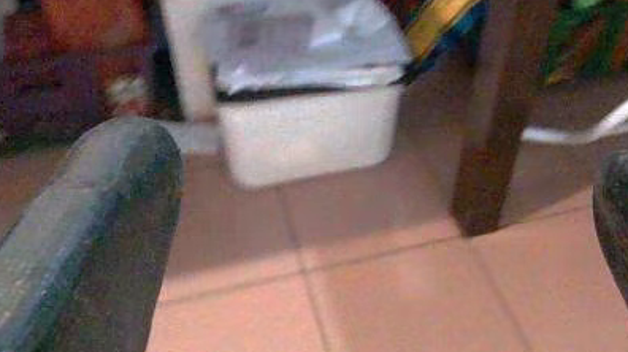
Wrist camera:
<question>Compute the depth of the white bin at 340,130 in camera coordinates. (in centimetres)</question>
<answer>106.1 centimetres</answer>
